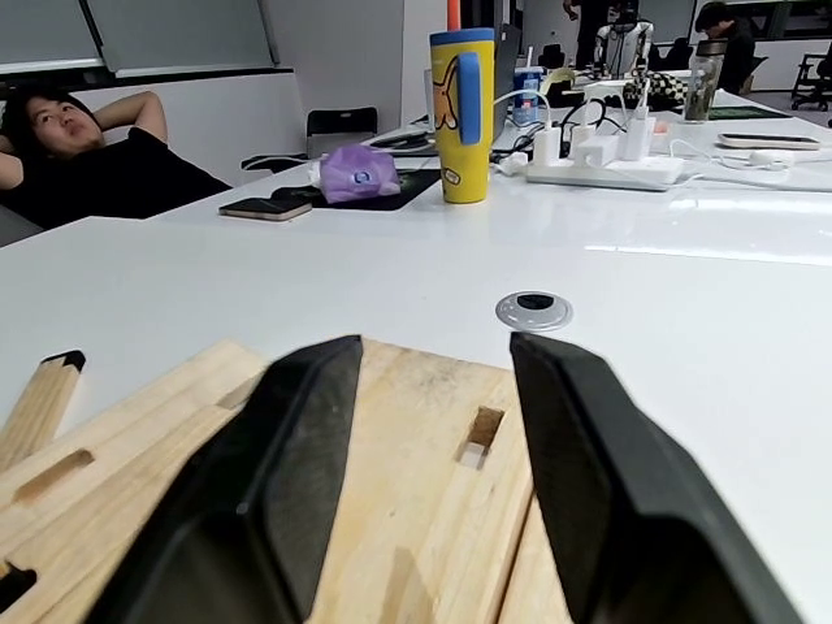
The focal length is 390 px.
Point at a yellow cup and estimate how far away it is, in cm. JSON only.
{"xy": [460, 52], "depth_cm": 47.8}
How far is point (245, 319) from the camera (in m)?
0.334
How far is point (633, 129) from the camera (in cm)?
56.7
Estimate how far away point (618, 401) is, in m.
0.065
